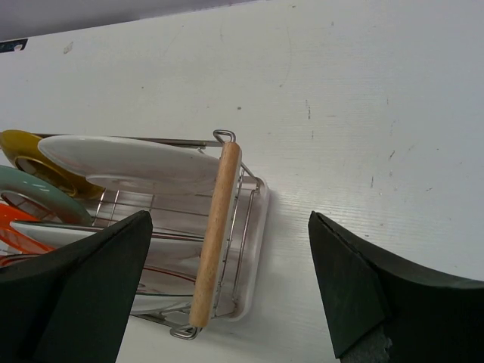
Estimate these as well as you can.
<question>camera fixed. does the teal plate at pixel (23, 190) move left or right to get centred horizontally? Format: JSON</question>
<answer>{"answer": "right"}</answer>
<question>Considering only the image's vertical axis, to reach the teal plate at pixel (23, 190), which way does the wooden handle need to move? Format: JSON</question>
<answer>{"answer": "up"}</answer>
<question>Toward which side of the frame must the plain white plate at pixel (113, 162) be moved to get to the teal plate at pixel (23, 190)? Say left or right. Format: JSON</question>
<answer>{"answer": "left"}</answer>
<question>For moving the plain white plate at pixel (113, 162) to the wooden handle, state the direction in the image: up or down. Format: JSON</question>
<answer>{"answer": "down"}</answer>
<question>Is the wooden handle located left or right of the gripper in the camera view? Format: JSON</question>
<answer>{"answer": "left"}</answer>
